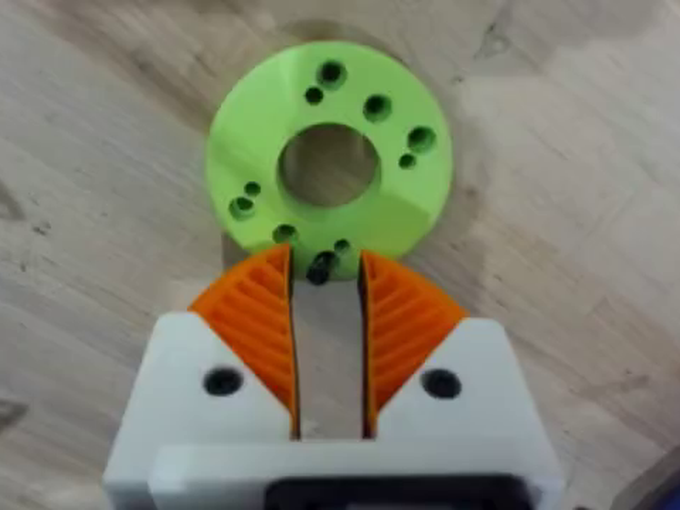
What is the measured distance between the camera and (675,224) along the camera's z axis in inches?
8.73

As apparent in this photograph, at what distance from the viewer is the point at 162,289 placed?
0.220 meters

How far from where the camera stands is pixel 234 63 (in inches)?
7.22

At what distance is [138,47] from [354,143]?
85 mm

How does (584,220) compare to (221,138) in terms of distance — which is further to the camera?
(584,220)

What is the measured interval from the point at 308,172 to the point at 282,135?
0.019 metres

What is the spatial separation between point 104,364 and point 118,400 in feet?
0.070

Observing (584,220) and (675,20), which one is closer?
(675,20)

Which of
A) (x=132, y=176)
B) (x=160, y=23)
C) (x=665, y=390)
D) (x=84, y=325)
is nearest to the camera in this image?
(x=160, y=23)

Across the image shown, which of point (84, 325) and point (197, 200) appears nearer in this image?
point (197, 200)

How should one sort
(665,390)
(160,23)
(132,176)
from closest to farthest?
(160,23), (132,176), (665,390)

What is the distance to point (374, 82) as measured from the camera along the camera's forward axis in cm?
18.3

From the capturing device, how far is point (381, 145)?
189 millimetres

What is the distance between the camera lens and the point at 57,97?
7.25 inches

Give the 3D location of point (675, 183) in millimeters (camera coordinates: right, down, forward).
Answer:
(135, -29, 214)

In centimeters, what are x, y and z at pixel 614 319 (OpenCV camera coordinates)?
(12.4, 2.9, 24.0)

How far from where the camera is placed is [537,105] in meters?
0.197

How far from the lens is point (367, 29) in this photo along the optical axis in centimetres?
18.1

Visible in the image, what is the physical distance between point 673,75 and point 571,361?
129 mm

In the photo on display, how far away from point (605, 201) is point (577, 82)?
0.051 meters

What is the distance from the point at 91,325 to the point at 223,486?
0.500 ft

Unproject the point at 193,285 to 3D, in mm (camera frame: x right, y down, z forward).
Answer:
(-63, 13, 220)

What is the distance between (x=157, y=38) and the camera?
0.585 feet
